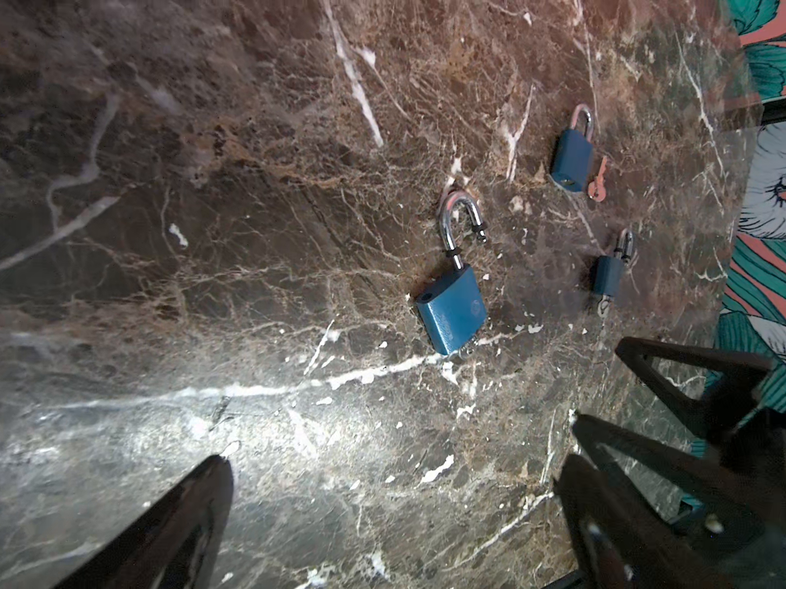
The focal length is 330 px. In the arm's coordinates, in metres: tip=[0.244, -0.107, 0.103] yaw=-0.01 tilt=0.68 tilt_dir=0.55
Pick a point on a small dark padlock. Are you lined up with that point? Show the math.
Small dark padlock: at (451, 305)
Spot straight below the gripper: (287, 371)
Offset right in the picture ≈ 0.097 m
Offset up in the picture ≈ 0.024 m
Picture right, in the arm's axes = (cos(yaw), sin(yaw)) = (cos(-0.01), sin(-0.01)) = (1.000, -0.010)
Picture up, in the arm's axes = (-sin(yaw), cos(yaw)) = (0.010, 1.000)
Move = offset right × picture right + offset up × picture up = 0.097 × (1.000, -0.010) + 0.024 × (0.010, 1.000) = (0.097, 0.023) m
Target = tip + move = (0.244, -0.107) + (0.097, 0.023) = (0.341, -0.084) m
Distance to move = √(0.097² + 0.023²) = 0.100 m
Lined up (within 0.02 m)? 0.100 ≥ 0.02, so no
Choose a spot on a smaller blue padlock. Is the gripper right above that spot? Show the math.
Smaller blue padlock: at (575, 150)
Spot straight below the gripper: (287, 371)
Offset right in the picture ≈ 0.231 m
Offset up in the picture ≈ 0.128 m
Picture right, in the arm's axes = (cos(yaw), sin(yaw)) = (cos(-0.01), sin(-0.01)) = (1.000, -0.010)
Picture up, in the arm's axes = (-sin(yaw), cos(yaw)) = (0.010, 1.000)
Move = offset right × picture right + offset up × picture up = 0.231 × (1.000, -0.010) + 0.128 × (0.010, 1.000) = (0.232, 0.126) m
Target = tip + move = (0.244, -0.107) + (0.232, 0.126) = (0.476, 0.019) m
Distance to move = √(0.232² + 0.126²) = 0.264 m
Lined up (within 0.02 m)? 0.264 ≥ 0.02, so no
